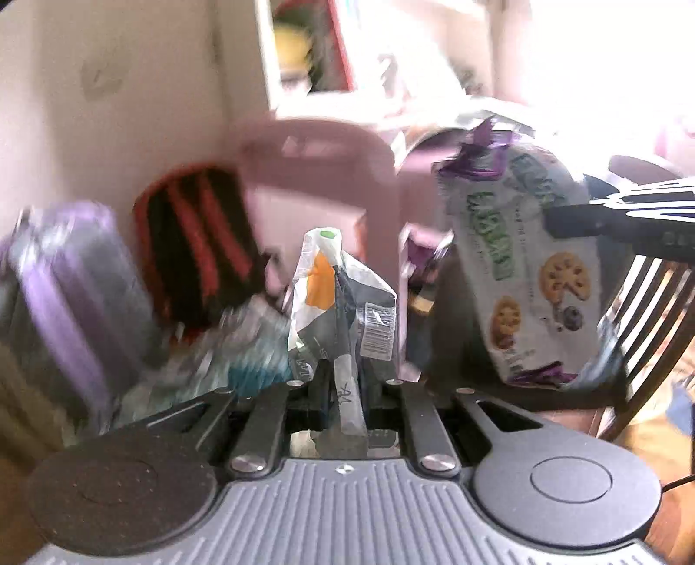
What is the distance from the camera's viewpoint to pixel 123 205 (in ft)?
1.841

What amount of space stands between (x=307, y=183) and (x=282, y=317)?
0.323 m

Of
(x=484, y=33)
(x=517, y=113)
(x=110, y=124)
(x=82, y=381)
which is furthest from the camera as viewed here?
(x=484, y=33)

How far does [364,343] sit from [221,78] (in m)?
0.768

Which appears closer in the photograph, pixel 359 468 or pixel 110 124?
pixel 359 468

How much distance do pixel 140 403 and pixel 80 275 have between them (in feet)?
0.965

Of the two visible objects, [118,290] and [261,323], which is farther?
[261,323]

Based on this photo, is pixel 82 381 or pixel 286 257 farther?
pixel 286 257

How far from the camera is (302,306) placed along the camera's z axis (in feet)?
0.420

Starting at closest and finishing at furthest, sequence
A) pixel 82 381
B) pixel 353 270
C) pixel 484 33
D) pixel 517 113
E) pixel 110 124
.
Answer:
pixel 353 270 < pixel 82 381 < pixel 110 124 < pixel 517 113 < pixel 484 33

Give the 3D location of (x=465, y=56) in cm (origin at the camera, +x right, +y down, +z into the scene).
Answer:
(52.1, -102.1, 107.6)

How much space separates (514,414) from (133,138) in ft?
2.503

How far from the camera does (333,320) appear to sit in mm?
123

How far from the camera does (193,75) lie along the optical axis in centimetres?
55.8

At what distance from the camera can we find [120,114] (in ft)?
1.595

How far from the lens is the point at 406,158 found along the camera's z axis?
16.58 inches

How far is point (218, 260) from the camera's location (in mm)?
678

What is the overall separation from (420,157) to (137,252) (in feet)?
1.982

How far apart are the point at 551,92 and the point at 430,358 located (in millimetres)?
1323

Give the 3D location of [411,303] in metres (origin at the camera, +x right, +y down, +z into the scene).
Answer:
(0.180, 0.036, 0.890)

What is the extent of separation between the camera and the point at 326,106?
0.612 metres

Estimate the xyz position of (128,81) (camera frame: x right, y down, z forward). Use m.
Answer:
(-0.463, -0.444, 0.463)

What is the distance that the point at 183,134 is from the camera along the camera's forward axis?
0.603 metres
